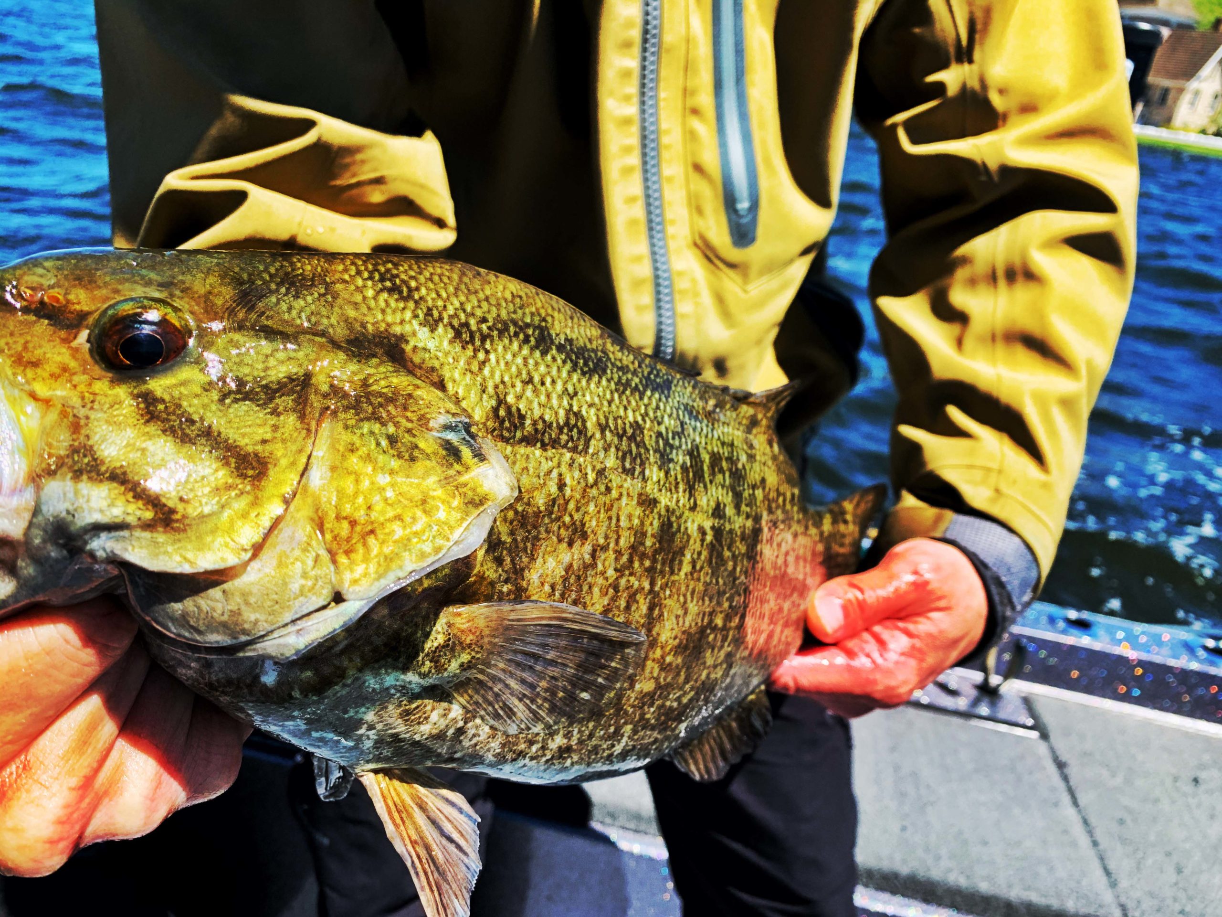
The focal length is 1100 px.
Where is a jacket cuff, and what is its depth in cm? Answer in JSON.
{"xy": [983, 553], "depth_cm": 65.9}
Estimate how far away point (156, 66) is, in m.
0.527
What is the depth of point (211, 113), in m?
0.526
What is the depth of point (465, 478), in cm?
43.4
